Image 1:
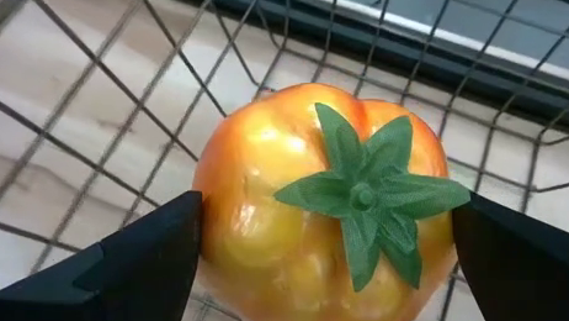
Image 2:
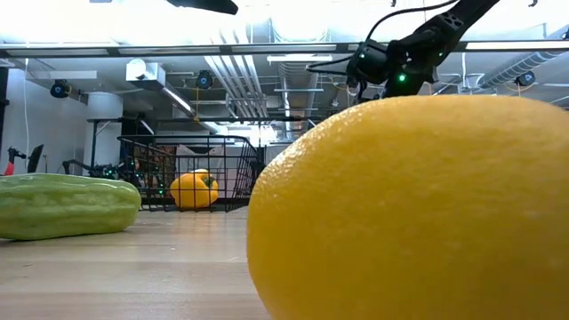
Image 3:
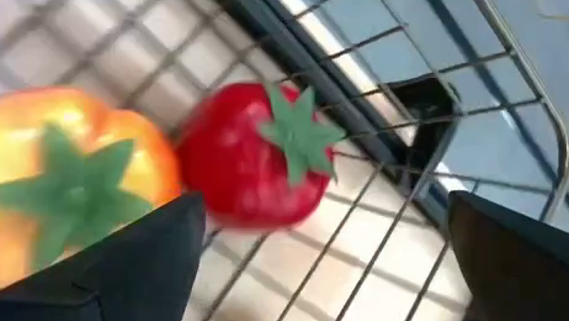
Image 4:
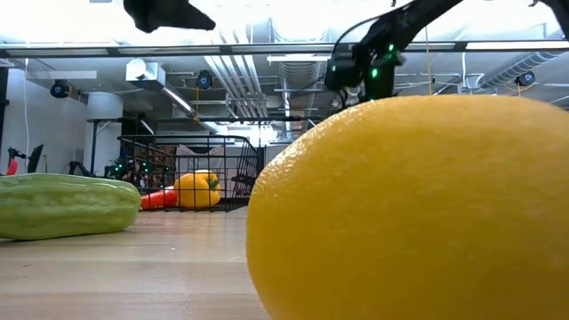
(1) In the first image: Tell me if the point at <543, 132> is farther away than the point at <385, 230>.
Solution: yes
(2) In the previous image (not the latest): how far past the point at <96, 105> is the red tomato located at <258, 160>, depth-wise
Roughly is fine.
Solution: Approximately 2 centimeters.
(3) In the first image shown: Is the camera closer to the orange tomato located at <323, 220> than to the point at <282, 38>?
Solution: yes
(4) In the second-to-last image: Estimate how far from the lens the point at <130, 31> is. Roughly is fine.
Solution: Its depth is about 20 centimeters.
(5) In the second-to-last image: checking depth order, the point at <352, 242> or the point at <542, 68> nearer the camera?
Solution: Closer: the point at <352, 242>
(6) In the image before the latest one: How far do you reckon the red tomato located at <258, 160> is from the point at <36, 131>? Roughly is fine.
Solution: approx 8 centimeters
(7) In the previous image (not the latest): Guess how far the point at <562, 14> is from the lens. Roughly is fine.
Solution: Estimated at 195 centimeters.
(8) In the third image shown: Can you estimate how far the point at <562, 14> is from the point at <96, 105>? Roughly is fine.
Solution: I get 243 centimeters.
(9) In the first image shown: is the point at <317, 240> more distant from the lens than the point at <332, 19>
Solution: no
